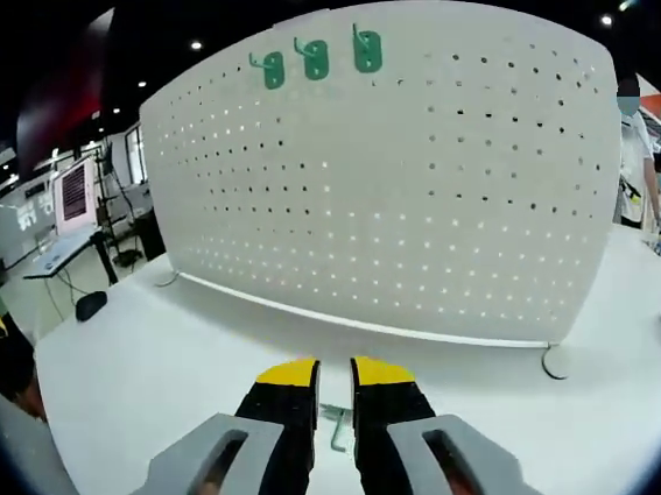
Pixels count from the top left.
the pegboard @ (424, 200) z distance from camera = 21 cm
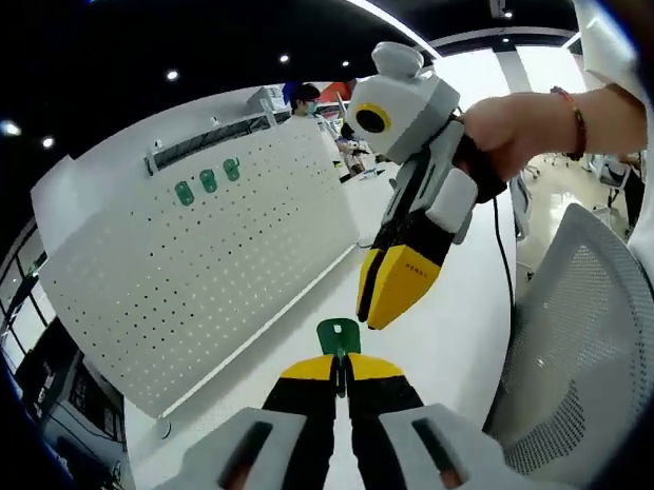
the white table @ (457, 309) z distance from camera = 30 cm
